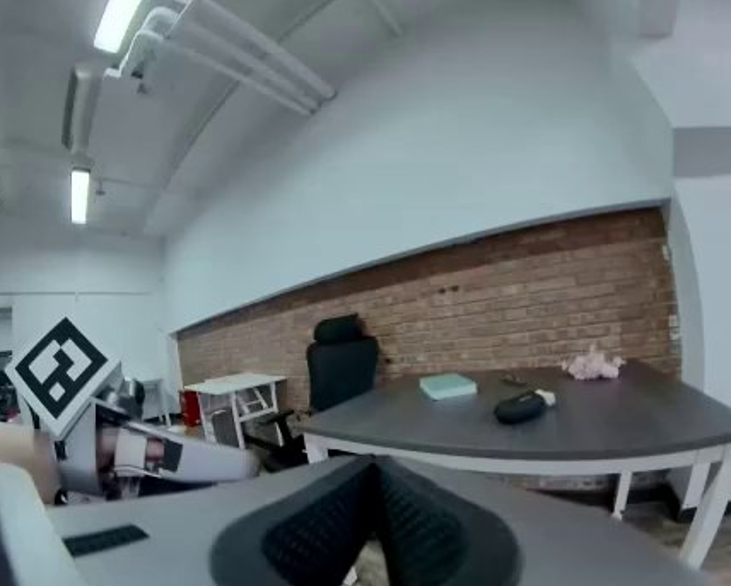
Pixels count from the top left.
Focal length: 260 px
Q: Find the distance between the case @ 520,407 and the camera.
A) 0.25 metres
B) 0.52 metres
A: B)
Q: 0.7 metres: is point 325,364 farther than that from the camera?
A) No
B) Yes
A: B)
Q: Tell me which of point 306,181 and point 533,310 is more distant from the lens.
A) point 306,181
B) point 533,310
A: A)
Q: What's nearer the camera in this picture, point 381,275 or point 258,337?
A) point 381,275
B) point 258,337
A: A)
